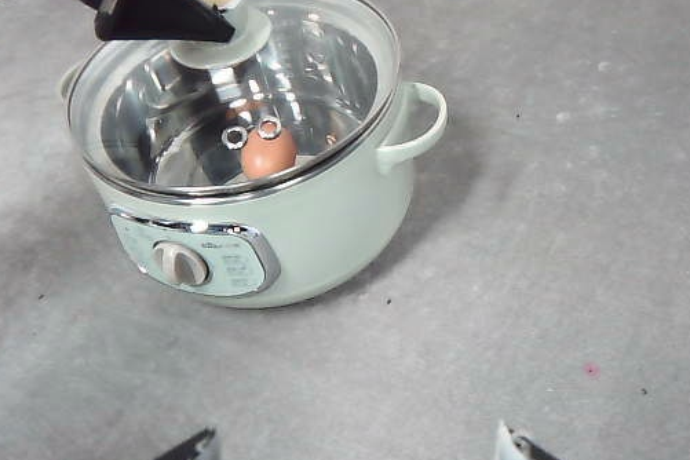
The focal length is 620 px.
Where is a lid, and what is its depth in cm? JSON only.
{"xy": [172, 116], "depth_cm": 50.3}
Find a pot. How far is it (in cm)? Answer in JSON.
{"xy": [249, 157], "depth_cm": 46.9}
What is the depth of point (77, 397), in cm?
47.2
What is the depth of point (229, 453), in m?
0.435
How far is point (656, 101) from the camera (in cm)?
57.1
